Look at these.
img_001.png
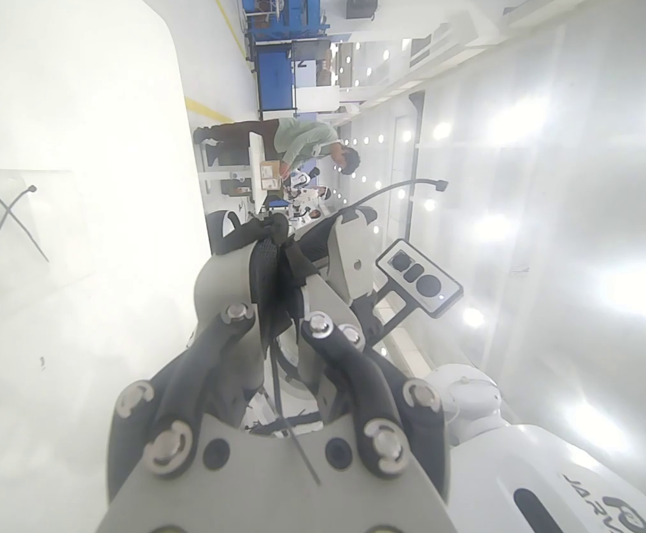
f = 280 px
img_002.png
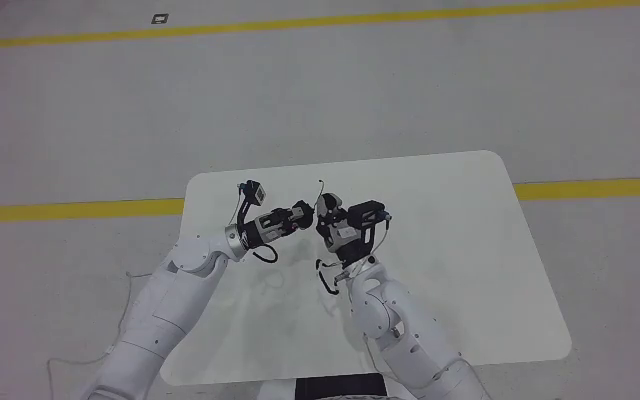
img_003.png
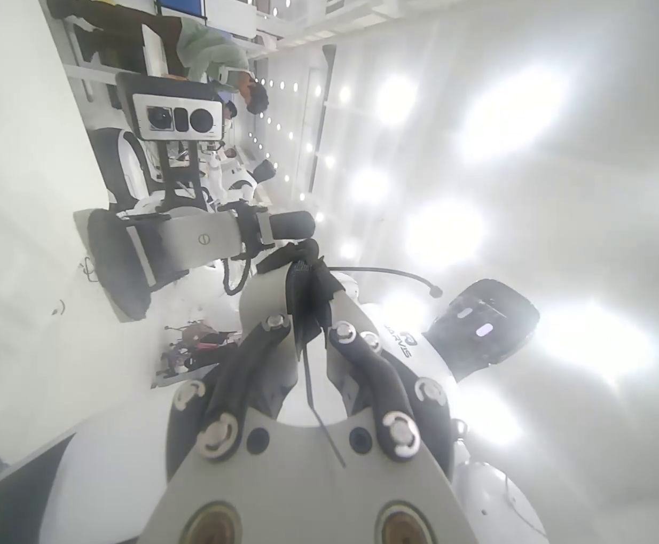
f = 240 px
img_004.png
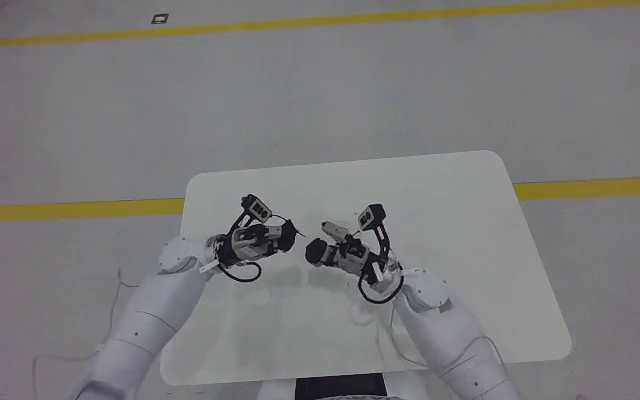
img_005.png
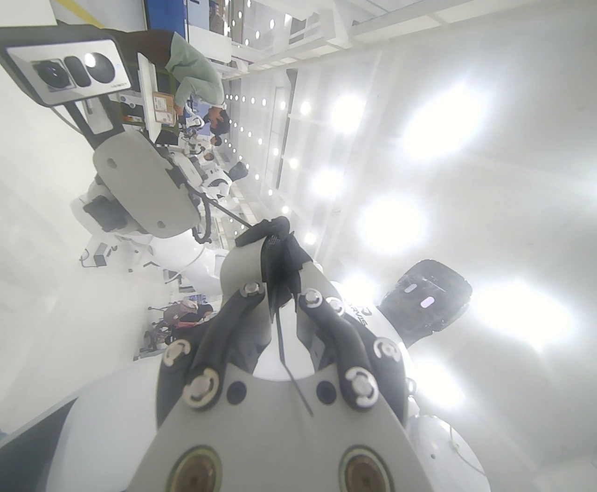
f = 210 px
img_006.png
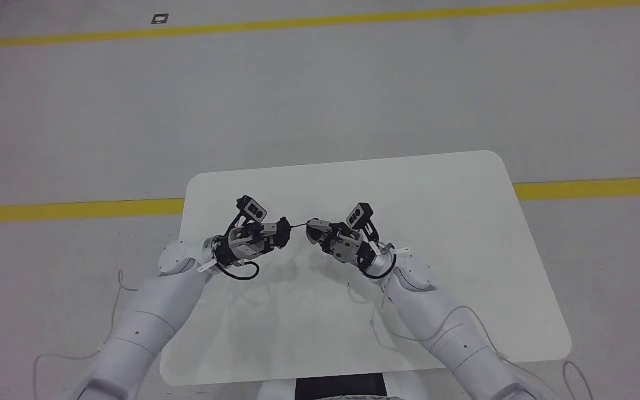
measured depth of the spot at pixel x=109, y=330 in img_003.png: 1.9m
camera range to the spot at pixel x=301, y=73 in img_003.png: 5.8m
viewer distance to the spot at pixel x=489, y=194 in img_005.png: 2.4m
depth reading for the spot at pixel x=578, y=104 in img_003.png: 2.3m
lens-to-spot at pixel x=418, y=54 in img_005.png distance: 3.1m
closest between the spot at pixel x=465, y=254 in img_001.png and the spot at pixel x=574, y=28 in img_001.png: the spot at pixel x=574, y=28 in img_001.png
